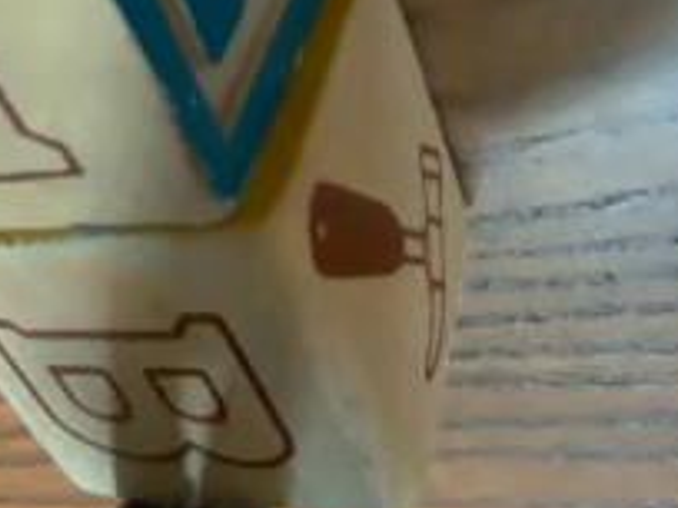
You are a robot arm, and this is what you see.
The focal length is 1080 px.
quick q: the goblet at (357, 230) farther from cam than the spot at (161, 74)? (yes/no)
yes
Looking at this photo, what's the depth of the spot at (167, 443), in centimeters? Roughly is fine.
around 8 cm
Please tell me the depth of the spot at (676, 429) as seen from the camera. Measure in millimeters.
around 116 mm
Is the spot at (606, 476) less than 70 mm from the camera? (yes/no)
no
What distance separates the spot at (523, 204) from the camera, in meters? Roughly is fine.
around 0.10 m
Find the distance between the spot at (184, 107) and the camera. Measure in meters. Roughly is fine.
around 0.06 m
